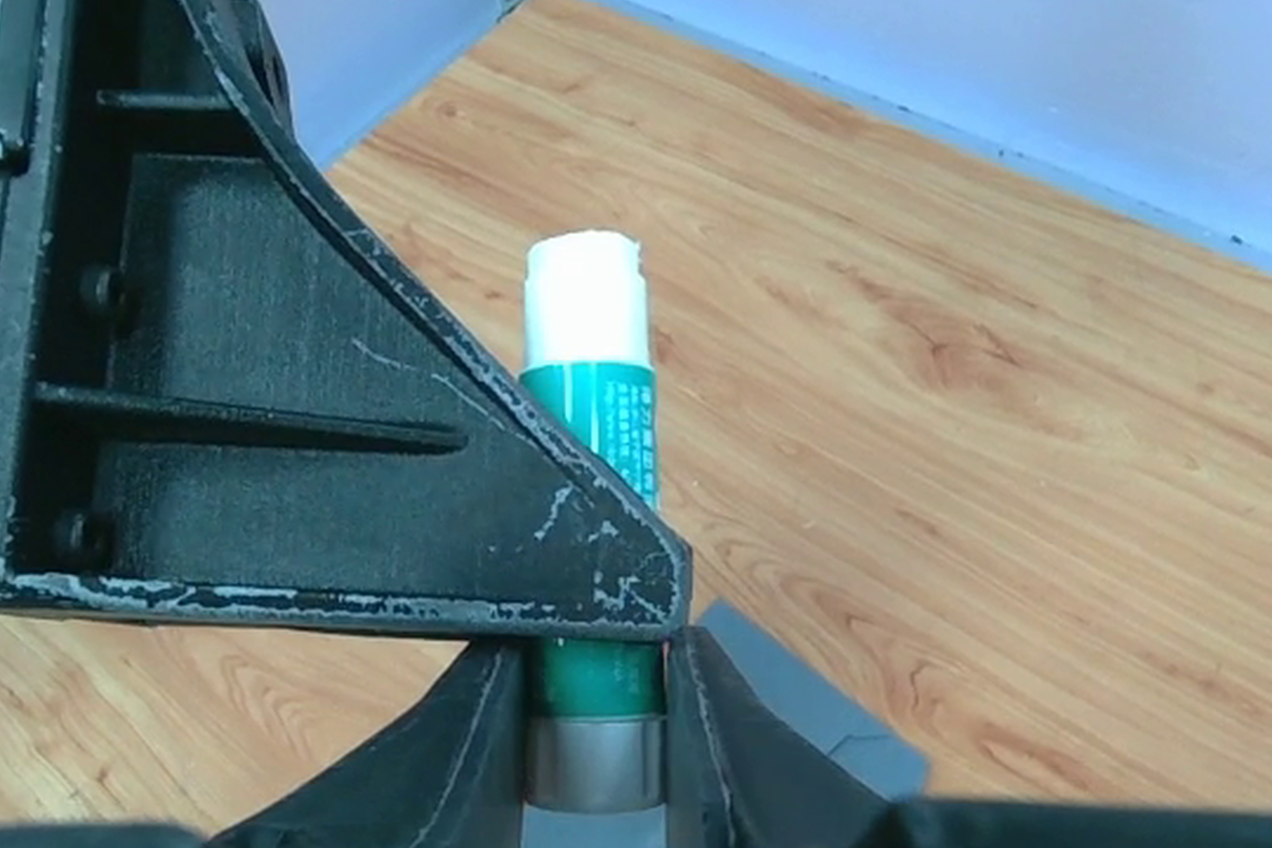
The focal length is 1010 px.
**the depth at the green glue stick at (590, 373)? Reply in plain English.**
Seen from the camera, the green glue stick at (590, 373) lies at a depth of 14 centimetres.

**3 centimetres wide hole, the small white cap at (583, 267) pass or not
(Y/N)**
Y

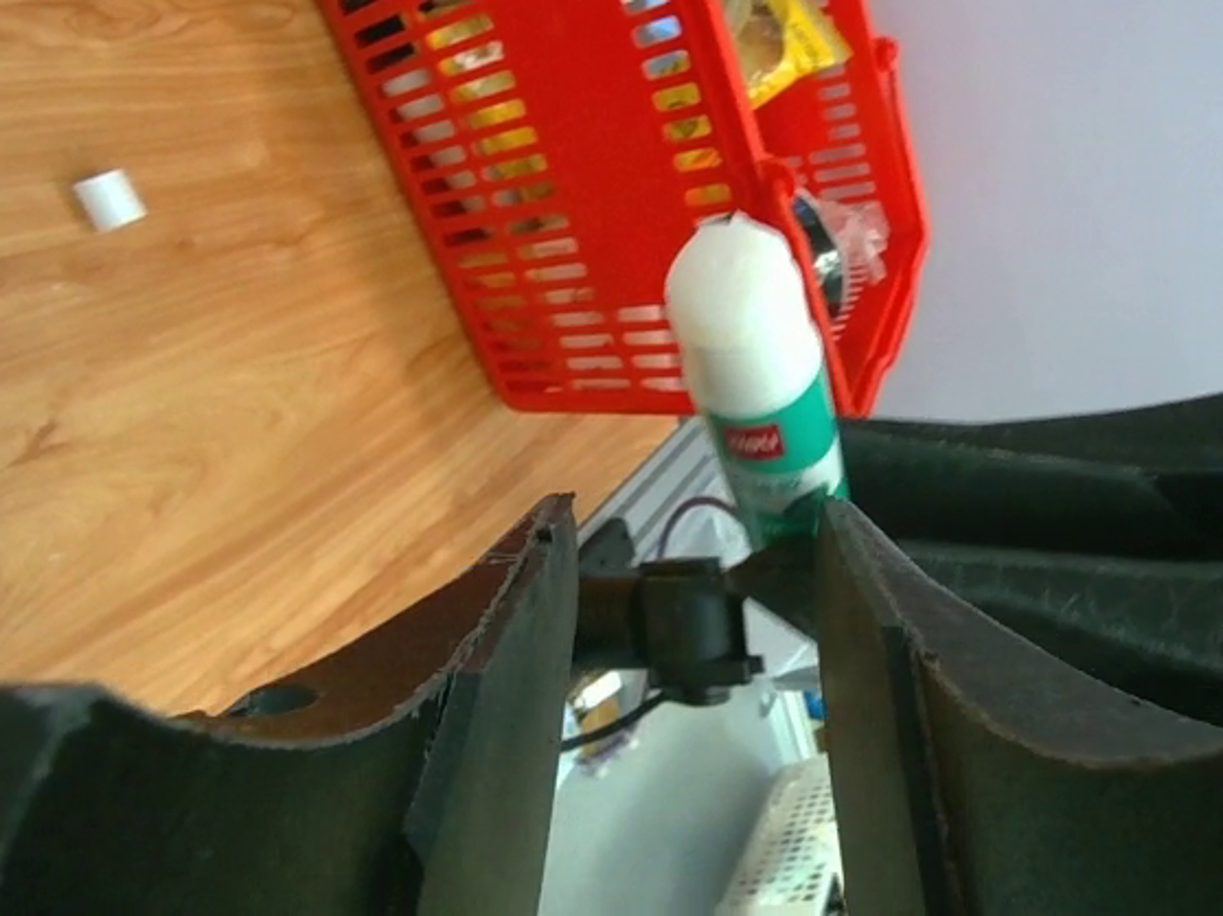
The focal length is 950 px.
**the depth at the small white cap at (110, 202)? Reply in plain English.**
Seen from the camera, the small white cap at (110, 202) lies at a depth of 38 centimetres.

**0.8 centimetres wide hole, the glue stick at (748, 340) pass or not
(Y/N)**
N

